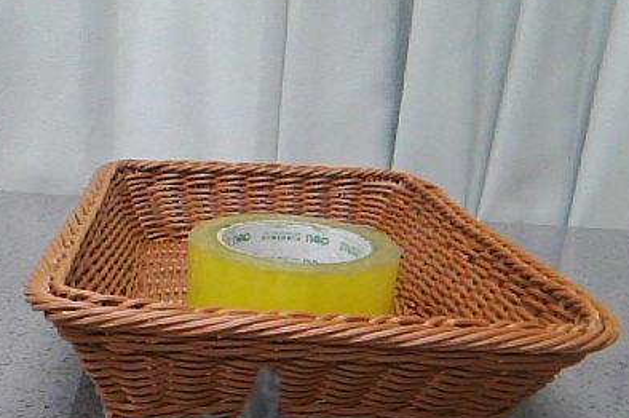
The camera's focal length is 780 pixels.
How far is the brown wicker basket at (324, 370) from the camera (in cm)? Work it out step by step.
Actual size ≈ 24.2 cm
Opposite edges: (27, 297), (593, 297)
Apparent size = 593 - 27 = 566 px
Depth = focal length · actual size / apparent size = 780 · 24.2 / 566 = 33.3 cm
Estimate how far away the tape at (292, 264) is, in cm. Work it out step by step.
Actual size ≈ 10.4 cm
Opposite edges: (189, 258), (398, 270)
Apparent size = √((398 - 189)² + (270 - 258)²) = 209 px
Depth = focal length · actual size / apparent size = 780 · 10.4 / 209 = 38.8 cm
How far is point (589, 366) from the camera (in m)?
0.45
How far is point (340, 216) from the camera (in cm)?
61.3
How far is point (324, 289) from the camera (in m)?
0.36
